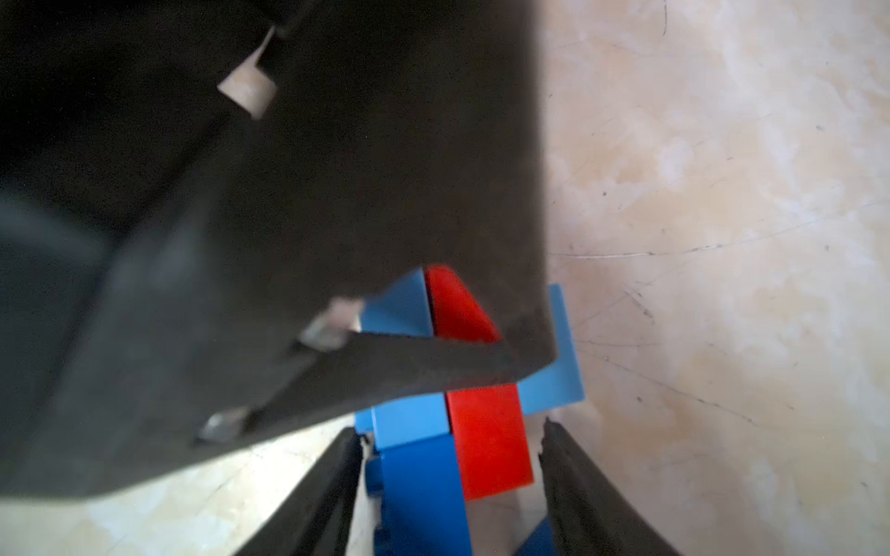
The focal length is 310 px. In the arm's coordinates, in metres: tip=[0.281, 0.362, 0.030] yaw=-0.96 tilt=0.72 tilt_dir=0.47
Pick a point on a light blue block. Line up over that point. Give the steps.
Light blue block: pixel (551, 388)
Going straight down, the gripper lands at: (449, 451)
Error right in the picture ≈ 0.027 m
Error up in the picture ≈ 0.019 m
Picture right, in the arm's axes = (cos(yaw), sin(yaw)) = (cos(-0.96), sin(-0.96)) = (0.574, -0.819)
Picture up, in the arm's axes = (-sin(yaw), cos(yaw)) = (0.819, 0.574)
Move = error right × picture right + error up × picture up = 0.027 × (0.574, -0.819) + 0.019 × (0.819, 0.574) = (0.031, -0.011) m
New position = tip + move = (0.281, 0.362) + (0.031, -0.011) = (0.312, 0.351) m
Length of the move = √(0.031² + (-0.011)²) = 0.033 m
Already lined up (within 0.02 m)? 0.033 ≥ 0.02, so no
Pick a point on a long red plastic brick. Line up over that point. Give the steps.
Long red plastic brick: pixel (483, 410)
Going straight down, the gripper lands at: (449, 451)
Error right in the picture ≈ 0.007 m
Error up in the picture ≈ 0.013 m
Picture right, in the arm's axes = (cos(yaw), sin(yaw)) = (cos(-0.96), sin(-0.96)) = (0.574, -0.819)
Picture up, in the arm's axes = (-sin(yaw), cos(yaw)) = (0.819, 0.574)
Move = error right × picture right + error up × picture up = 0.007 × (0.574, -0.819) + 0.013 × (0.819, 0.574) = (0.015, 0.002) m
New position = tip + move = (0.281, 0.362) + (0.015, 0.002) = (0.296, 0.364) m
Length of the move = √(0.015² + 0.002²) = 0.015 m
Already lined up (within 0.02 m)? 0.015 < 0.02, so yes
